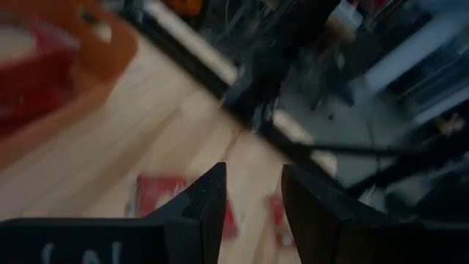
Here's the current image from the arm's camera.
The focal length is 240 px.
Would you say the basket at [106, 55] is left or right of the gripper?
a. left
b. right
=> a
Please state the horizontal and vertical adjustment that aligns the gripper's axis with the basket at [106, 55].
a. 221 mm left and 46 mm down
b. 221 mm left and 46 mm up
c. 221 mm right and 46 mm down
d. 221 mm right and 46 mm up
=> b
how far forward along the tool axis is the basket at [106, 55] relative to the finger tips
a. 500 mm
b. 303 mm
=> b
